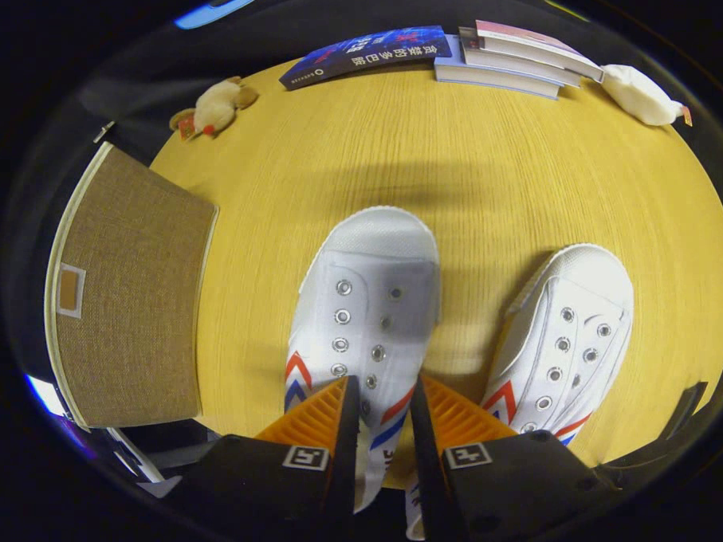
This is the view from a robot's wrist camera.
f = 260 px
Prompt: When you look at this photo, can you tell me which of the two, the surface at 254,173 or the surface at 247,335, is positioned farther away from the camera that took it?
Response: the surface at 254,173

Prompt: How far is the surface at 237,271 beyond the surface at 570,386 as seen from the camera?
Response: roughly 147 mm

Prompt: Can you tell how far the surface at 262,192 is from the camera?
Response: roughly 256 mm

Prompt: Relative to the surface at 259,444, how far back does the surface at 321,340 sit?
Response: roughly 81 mm

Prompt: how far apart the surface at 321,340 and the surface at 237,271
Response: roughly 140 mm

